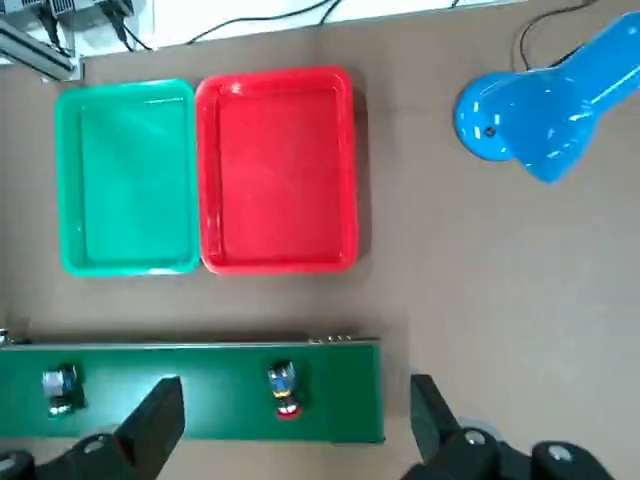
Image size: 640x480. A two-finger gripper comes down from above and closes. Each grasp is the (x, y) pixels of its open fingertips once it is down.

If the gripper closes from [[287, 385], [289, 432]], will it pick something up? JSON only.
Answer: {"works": false, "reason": "finger_hits_object"}

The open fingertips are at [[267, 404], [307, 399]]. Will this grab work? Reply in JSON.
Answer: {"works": true}

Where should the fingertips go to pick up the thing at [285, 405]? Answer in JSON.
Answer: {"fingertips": [[271, 393], [299, 387]]}

